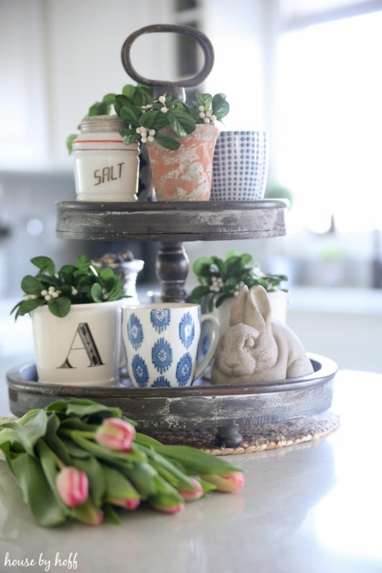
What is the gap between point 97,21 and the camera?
9.48ft

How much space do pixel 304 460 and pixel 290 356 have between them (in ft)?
0.53

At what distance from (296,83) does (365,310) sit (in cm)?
123

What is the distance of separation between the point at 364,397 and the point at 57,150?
90.6 inches

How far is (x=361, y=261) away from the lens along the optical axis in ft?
9.34

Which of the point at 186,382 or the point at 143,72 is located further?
the point at 143,72

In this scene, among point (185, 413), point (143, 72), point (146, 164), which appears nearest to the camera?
point (185, 413)

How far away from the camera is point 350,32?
2.78 m

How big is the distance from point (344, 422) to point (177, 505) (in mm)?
414

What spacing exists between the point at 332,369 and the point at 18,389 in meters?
0.44

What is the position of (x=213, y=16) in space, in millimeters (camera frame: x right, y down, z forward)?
(89, -1086, 2592)

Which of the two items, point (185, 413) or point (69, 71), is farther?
point (69, 71)

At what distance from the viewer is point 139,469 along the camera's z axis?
0.57 metres

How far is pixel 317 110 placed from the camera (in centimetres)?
294

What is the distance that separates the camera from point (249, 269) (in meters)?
1.02

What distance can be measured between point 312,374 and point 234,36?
2209 millimetres

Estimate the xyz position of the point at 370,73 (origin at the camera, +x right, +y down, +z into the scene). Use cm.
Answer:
(77, -92, 277)

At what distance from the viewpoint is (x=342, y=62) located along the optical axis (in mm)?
2840

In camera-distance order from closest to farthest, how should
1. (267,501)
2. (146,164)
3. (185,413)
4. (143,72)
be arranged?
(267,501) → (185,413) → (146,164) → (143,72)

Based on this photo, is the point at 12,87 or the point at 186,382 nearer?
the point at 186,382

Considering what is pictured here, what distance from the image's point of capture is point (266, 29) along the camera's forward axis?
2.91 metres

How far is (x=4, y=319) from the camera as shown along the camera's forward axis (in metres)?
2.68

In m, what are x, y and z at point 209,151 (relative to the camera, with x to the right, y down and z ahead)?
(0.03, -0.18, 0.87)
